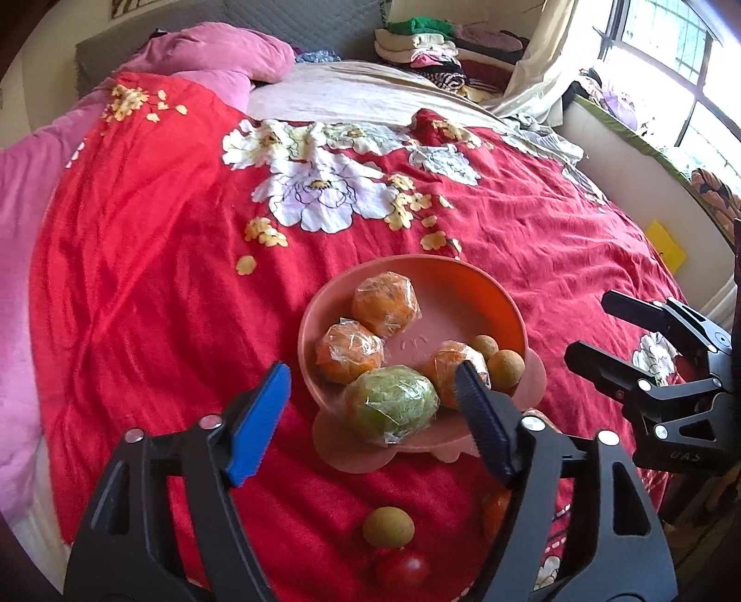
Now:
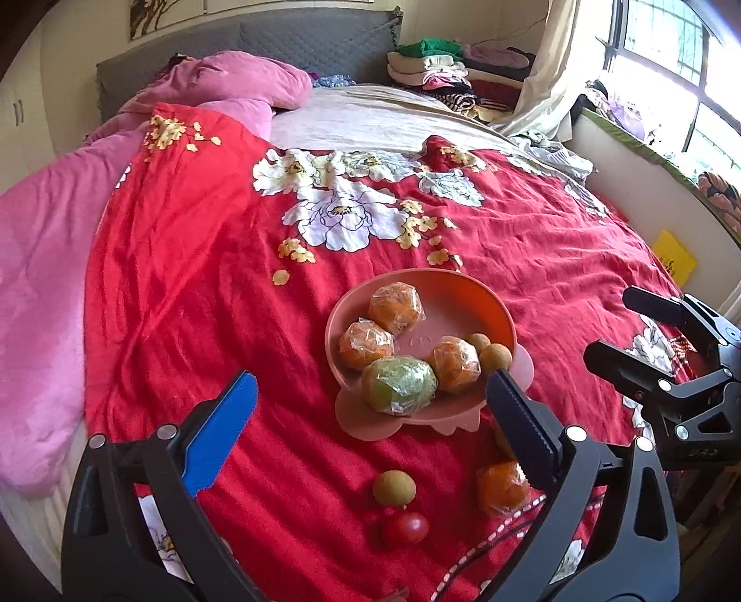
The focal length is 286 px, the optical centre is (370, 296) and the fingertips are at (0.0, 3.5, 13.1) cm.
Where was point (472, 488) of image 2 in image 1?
[479, 520]
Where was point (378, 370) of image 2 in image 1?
[366, 391]
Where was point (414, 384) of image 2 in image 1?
[413, 408]
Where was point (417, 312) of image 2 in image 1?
[412, 310]
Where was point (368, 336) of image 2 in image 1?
[352, 343]
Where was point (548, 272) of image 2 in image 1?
[554, 262]
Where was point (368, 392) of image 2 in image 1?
[354, 416]
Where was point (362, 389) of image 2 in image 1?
[346, 411]
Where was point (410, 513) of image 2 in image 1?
[408, 554]
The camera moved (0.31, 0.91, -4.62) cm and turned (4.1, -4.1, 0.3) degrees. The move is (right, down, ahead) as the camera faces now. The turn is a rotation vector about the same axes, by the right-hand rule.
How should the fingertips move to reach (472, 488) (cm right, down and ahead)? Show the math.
In image 1: (479, 520)
Lens distortion: too large to triangulate
Estimated depth ≈ 15.5 cm
Right of the camera ≈ 7.0 cm
Down from the camera ≈ 13.2 cm
Offset = (right, down, depth) − fingertips = (7.0, 13.2, 15.5) − (0.0, 3.5, 13.1) = (7.0, 9.7, 2.4) cm
Would the fingertips close on that exact spot? no
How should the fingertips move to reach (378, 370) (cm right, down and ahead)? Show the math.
In image 1: (366, 391)
Lens distortion: small
Without the rotation = (366, 391) rotated by (-4.1, 4.1, -0.3) degrees = (387, 414)
Parallax in y = 414 − 370 = 44 px
Pixels from centre = 414 − 296 = 118 px
Depth = (focal length × move down − pixels from centre × move ahead) ÷ parallax = (286 × 0.91 − 118 × (-4.62)) ÷ 44 = (260.26 − (-545.16)) ÷ 44 = 805.42 ÷ 44 = 18.3 cm
Right of the camera = (x − centre x) × depth ÷ focal length = (378 − 370) × 18.3 ÷ 286 = 0.5 cm
Down from the camera = (y − centre y) × depth ÷ focal length = (370 − 296) × 18.3 ÷ 286 = 4.7 cm
Offset = (right, down, depth) − fingertips = (0.5, 4.7, 18.3) − (0.0, 3.5, 13.1) = (0.5, 1.2, 5.2) cm
Would the fingertips close on that exact spot? no
